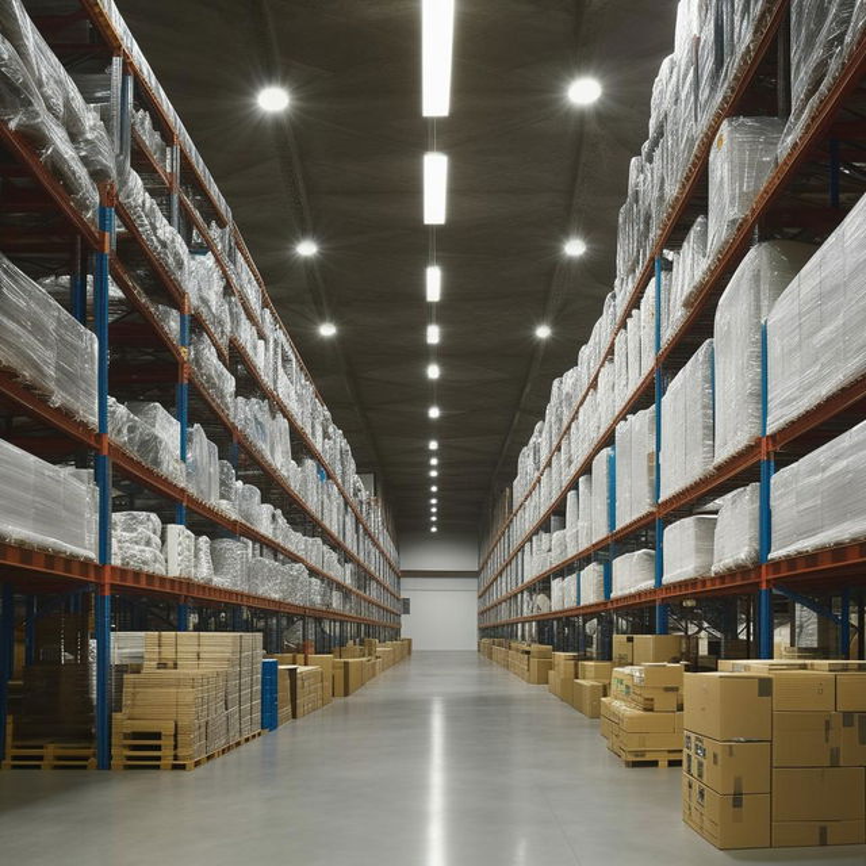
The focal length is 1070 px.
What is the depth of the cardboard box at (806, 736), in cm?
557.8
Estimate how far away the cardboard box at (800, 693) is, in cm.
562.1
